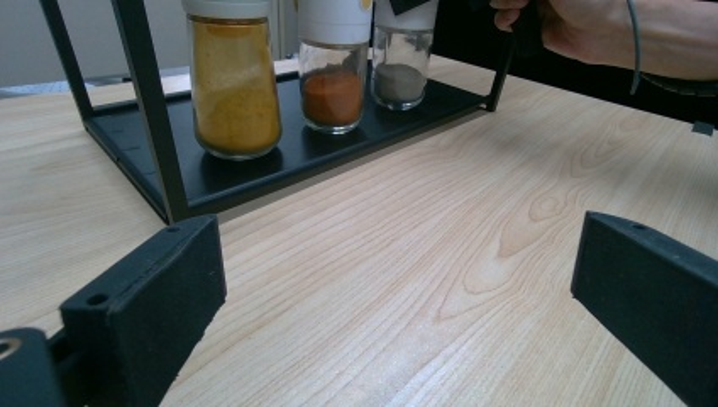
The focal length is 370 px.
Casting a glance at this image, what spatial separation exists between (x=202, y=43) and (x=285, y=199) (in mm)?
123

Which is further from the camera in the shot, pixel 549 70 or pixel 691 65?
pixel 549 70

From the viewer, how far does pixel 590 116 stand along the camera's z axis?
19.51 inches

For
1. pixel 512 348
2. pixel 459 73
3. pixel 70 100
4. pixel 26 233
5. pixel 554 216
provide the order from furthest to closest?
1. pixel 459 73
2. pixel 70 100
3. pixel 554 216
4. pixel 26 233
5. pixel 512 348

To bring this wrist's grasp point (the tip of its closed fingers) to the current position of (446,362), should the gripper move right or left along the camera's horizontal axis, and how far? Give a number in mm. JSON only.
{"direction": "right", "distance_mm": 34}

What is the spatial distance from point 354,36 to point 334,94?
0.170 ft

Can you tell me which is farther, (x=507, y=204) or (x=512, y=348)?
(x=507, y=204)

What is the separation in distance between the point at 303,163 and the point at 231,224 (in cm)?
8.0

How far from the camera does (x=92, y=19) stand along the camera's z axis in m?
1.255

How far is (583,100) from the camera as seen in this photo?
1.814 feet

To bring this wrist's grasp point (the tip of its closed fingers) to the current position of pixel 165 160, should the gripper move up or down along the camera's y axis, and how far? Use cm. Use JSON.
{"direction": "up", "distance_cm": 3.2}

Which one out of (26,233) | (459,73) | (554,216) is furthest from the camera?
(459,73)

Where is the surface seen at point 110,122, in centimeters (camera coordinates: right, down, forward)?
(-23.4, -7.6, 34.4)

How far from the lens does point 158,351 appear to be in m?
0.067

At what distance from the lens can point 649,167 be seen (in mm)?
382

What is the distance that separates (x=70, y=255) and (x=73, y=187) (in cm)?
8.3

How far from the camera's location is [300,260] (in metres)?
0.233

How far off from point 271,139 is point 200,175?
6.2 centimetres

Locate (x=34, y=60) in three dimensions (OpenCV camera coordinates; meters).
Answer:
(-1.070, -0.475, 1.207)

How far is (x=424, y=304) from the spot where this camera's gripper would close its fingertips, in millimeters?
113

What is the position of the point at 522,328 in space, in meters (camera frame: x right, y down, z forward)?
(0.090, 0.068, 0.202)

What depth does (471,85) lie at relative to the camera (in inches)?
22.69

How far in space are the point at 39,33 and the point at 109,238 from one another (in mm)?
1401

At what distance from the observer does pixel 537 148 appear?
15.65 inches

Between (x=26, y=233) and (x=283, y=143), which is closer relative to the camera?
(x=26, y=233)

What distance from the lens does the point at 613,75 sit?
2.194ft

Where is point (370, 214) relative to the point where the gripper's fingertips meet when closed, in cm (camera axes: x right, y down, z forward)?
(-0.1, 0.0, 16.5)
